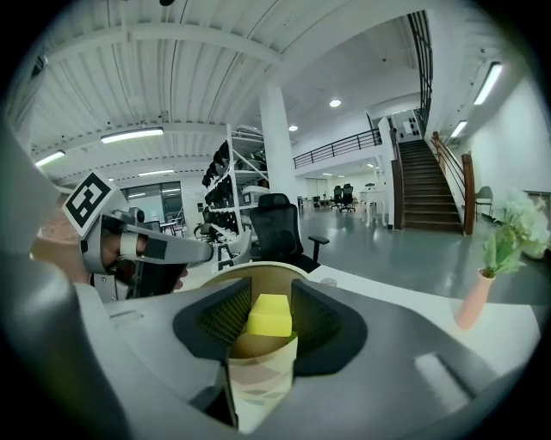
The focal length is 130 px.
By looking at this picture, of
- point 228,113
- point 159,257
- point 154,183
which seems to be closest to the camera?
point 159,257

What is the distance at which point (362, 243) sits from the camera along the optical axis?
1798 mm

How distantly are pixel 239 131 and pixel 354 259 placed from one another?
6.965ft

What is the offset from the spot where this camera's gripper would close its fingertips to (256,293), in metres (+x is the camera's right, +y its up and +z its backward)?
(-0.027, -0.098, -0.124)

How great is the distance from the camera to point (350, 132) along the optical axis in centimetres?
465.3

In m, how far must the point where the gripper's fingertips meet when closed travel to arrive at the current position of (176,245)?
0.102

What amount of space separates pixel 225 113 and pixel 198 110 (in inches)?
19.92

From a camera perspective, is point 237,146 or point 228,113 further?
point 228,113

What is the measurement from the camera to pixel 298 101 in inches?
153.30

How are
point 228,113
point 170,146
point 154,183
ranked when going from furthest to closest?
1. point 154,183
2. point 170,146
3. point 228,113

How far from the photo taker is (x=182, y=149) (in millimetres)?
3076

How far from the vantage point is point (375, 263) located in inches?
48.86

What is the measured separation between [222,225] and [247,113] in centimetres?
209.7

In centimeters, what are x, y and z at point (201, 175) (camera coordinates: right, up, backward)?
(-284.9, 161.1, -467.7)

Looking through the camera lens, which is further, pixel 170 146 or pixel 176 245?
pixel 170 146

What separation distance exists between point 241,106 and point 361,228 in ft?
10.934

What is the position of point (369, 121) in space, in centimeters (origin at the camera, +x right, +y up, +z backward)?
(405.0, 399.7, -401.0)

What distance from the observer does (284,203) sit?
1.349m

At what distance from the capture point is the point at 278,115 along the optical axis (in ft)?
4.404

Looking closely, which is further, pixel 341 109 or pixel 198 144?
pixel 341 109

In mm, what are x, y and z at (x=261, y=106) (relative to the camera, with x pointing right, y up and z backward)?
(-159, 1425, -1382)

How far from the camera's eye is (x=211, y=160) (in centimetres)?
404.7

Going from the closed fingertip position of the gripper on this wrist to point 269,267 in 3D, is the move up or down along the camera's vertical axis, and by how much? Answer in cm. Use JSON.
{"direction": "down", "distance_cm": 4.1}

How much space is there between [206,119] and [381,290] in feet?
10.379

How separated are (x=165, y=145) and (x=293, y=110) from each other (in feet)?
15.578

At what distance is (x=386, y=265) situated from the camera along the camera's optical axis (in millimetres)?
1131

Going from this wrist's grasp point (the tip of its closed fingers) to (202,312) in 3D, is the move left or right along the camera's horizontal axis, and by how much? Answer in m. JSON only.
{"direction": "left", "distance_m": 0.027}
